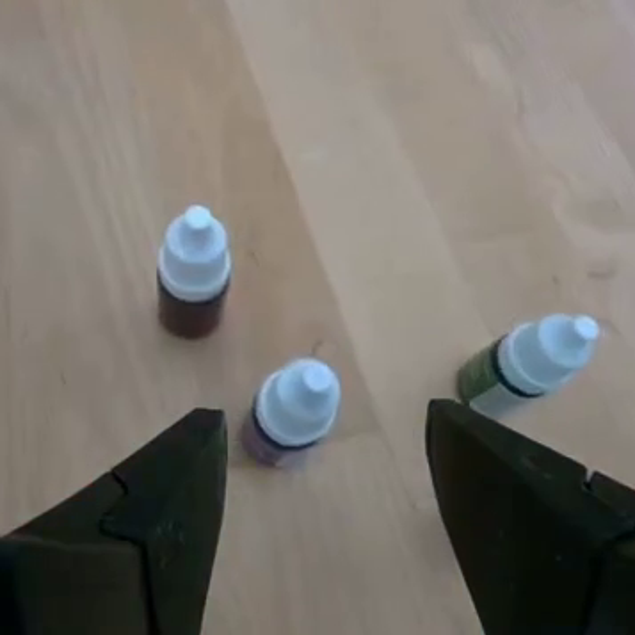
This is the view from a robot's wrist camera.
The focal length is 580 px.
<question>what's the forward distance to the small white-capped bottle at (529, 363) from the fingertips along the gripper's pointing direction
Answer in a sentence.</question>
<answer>The axial distance from the jaws to the small white-capped bottle at (529, 363) is 0.033 m.</answer>
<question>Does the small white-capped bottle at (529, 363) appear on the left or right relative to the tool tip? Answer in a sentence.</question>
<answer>To bring the tool in line with the small white-capped bottle at (529, 363), nudge it right.</answer>
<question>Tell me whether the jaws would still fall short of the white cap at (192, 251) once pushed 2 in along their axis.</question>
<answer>no</answer>
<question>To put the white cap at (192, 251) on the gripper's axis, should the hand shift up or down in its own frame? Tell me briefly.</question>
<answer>You'd move up.</answer>
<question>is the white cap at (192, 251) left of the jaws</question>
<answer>yes</answer>
